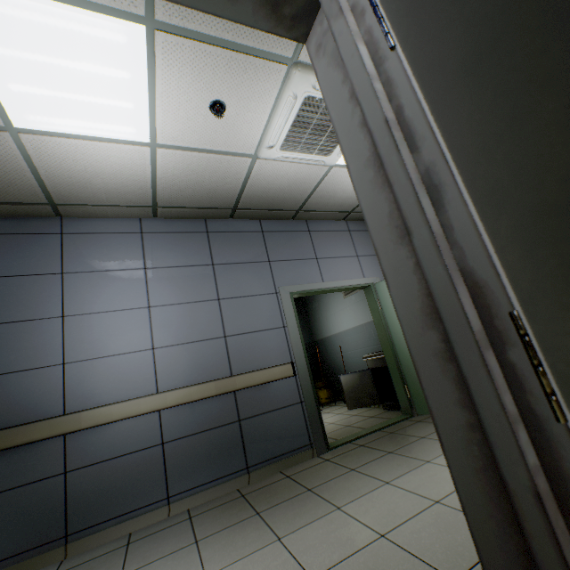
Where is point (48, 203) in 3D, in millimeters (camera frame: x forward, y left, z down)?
(3053, 2533, -873)

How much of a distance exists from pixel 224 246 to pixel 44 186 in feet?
6.45

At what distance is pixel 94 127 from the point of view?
2.34 metres

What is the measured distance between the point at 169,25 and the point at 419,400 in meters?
4.83

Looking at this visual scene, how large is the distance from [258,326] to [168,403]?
1.35m

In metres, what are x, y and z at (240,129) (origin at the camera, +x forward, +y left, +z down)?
(2.69, 0.42, -1.46)

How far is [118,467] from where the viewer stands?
2734 mm

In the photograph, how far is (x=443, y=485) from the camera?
2143 mm

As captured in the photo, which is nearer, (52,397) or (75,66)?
(75,66)

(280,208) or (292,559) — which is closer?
(292,559)

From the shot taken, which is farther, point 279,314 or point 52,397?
point 279,314

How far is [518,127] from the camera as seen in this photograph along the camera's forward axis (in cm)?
44

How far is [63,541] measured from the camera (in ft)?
7.99

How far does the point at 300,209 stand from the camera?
4348 mm

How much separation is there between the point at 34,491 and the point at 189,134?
342cm

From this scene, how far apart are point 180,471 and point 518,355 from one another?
335 centimetres

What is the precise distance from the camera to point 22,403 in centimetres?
263

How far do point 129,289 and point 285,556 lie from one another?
2.89 meters

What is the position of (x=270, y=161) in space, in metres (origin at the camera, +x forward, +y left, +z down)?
(3.19, 0.16, -1.38)

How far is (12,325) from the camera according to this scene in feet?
9.16

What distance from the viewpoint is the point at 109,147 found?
8.36ft

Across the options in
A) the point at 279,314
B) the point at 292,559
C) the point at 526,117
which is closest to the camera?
the point at 526,117

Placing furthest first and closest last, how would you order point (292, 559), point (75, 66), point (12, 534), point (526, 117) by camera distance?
point (12, 534) → point (75, 66) → point (292, 559) → point (526, 117)
